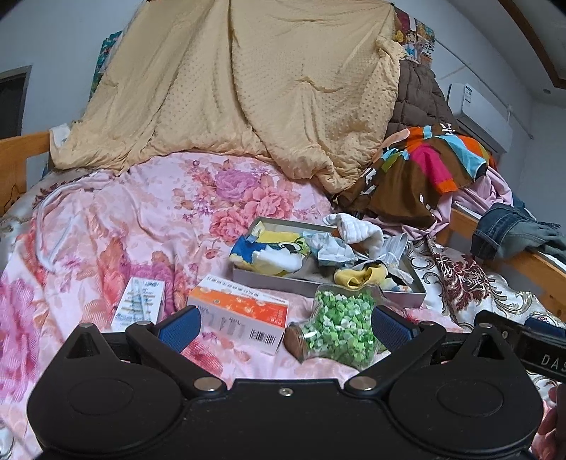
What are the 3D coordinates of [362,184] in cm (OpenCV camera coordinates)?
(22.1, -17.3, 73.5)

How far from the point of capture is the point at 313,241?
18.28 inches

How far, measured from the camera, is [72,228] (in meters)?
0.241

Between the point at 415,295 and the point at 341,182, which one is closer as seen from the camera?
the point at 415,295

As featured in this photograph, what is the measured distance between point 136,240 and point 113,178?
0.311m

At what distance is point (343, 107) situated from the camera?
888 mm

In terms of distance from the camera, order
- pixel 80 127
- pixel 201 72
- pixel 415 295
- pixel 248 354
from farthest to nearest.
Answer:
1. pixel 201 72
2. pixel 80 127
3. pixel 415 295
4. pixel 248 354

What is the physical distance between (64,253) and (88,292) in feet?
0.195

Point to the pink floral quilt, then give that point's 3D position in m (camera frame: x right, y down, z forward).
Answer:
[123,219], at (-0.284, -0.042, 0.401)

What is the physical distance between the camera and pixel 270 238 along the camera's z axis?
1.996ft

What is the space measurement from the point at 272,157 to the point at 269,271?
0.451m

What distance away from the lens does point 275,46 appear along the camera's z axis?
89.6 centimetres

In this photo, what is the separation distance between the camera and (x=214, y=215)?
62.9cm

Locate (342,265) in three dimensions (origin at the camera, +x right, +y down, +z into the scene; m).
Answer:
(0.097, 0.037, 0.447)

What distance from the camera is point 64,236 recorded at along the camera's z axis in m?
0.229

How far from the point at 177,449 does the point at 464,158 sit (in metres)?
0.832

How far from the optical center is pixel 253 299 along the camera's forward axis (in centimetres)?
34.3

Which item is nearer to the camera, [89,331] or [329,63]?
[89,331]
